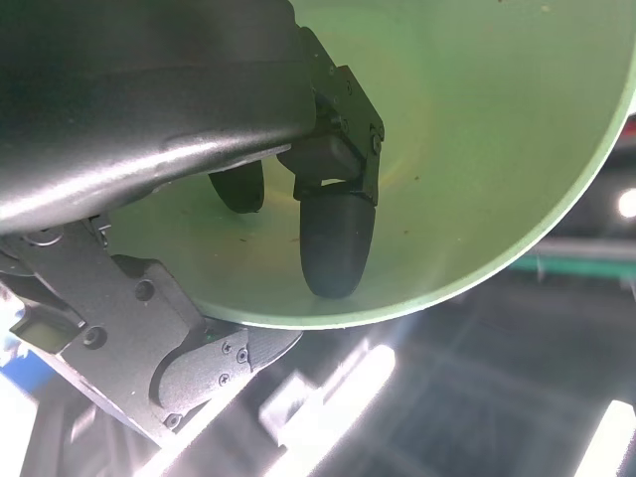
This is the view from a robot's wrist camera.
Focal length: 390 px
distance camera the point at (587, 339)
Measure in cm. 278.6 cm
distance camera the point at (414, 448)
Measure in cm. 301.0 cm
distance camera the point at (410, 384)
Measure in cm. 334.2 cm
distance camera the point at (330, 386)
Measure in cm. 333.0 cm
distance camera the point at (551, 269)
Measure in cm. 317.0 cm
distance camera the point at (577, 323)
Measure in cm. 287.5 cm
